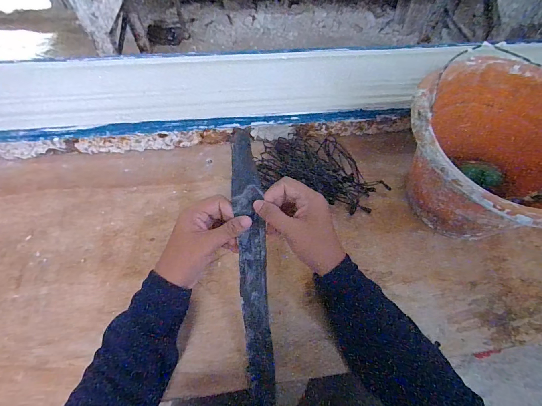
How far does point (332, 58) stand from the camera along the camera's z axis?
1.835 feet

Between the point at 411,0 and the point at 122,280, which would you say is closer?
the point at 122,280

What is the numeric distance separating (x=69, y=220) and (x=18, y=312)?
131 millimetres

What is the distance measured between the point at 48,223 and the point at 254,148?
0.33 m

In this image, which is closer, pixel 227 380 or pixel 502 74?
pixel 227 380

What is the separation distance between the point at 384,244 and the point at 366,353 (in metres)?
0.16

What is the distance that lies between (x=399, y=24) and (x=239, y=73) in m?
2.13

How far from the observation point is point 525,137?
42.7 centimetres

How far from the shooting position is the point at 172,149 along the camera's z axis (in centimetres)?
53.0

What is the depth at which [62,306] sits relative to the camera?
0.40 meters

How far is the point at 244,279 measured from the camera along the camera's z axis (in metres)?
0.34

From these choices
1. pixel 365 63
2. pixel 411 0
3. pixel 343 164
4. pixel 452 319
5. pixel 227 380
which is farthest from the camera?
pixel 411 0

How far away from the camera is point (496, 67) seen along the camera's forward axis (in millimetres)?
400

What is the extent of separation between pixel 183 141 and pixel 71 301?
280mm

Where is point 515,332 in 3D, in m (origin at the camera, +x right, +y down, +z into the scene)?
(0.315, 0.167, 0.373)

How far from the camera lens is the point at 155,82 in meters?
0.54

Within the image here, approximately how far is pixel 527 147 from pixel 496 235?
13.4 cm

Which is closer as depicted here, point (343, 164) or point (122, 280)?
point (122, 280)

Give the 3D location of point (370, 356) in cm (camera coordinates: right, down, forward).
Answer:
(11.9, 18.3, 35.4)

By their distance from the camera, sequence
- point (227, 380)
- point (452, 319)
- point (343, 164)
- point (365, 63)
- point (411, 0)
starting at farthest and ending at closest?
point (411, 0) > point (365, 63) > point (343, 164) > point (452, 319) > point (227, 380)

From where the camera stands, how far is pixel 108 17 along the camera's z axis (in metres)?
1.25

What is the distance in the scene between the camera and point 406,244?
443 mm

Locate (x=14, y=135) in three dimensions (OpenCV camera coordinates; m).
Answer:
(-0.373, -0.098, 0.469)
